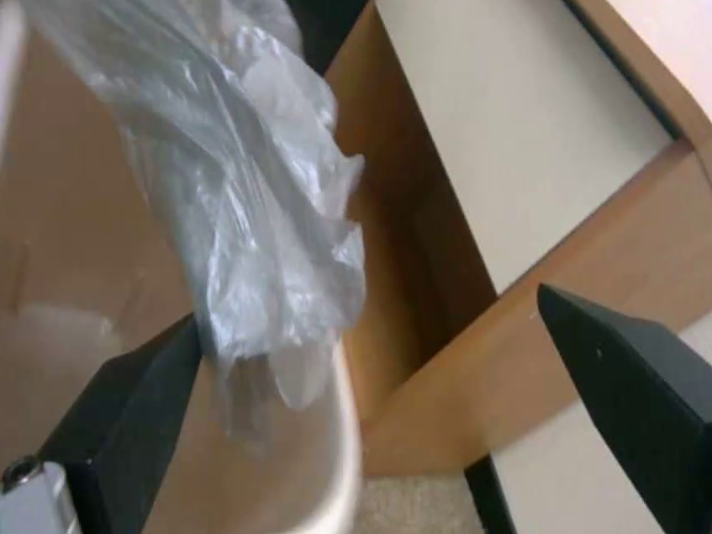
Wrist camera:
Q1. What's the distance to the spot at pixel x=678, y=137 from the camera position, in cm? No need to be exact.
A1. Approx. 29 centimetres.

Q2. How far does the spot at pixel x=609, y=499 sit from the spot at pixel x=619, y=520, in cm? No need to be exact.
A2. Approx. 2 centimetres.

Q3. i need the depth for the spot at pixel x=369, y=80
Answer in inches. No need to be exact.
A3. Approx. 25 inches.

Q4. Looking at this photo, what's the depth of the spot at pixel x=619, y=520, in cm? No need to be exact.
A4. Approx. 55 centimetres.

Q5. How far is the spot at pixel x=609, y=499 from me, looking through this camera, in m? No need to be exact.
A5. Approx. 0.56 metres.

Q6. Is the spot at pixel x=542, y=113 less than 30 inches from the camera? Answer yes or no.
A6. Yes.

